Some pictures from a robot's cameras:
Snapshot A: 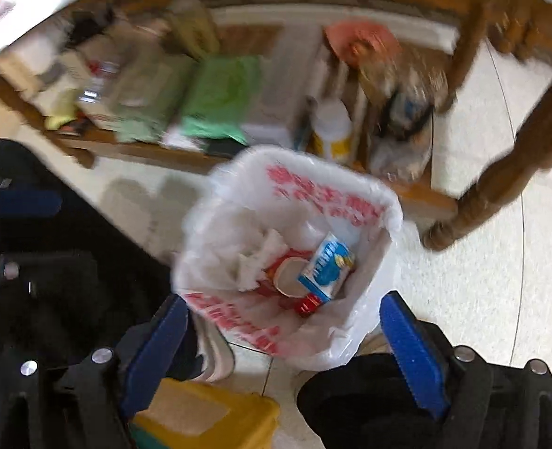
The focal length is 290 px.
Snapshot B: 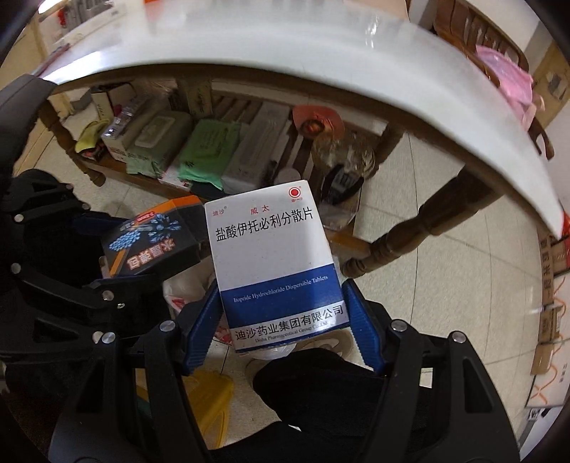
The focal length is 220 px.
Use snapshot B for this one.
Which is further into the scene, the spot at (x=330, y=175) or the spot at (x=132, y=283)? The spot at (x=330, y=175)
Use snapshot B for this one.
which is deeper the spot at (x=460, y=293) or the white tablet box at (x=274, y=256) The spot at (x=460, y=293)
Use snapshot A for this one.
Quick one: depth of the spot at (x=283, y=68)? 0.387 metres
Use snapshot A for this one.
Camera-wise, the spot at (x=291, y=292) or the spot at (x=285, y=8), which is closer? The spot at (x=291, y=292)
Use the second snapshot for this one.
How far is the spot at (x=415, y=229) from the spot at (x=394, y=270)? 0.352 metres
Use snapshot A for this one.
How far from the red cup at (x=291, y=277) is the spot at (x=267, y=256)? 0.057 metres
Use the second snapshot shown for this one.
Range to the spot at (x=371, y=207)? 0.670 metres
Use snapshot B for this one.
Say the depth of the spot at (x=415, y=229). 0.291 metres
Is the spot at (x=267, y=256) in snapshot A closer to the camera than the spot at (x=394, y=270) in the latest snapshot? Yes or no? Yes
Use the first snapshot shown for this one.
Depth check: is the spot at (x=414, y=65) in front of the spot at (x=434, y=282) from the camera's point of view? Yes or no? Yes
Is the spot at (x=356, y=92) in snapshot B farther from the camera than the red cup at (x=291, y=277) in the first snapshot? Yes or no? No
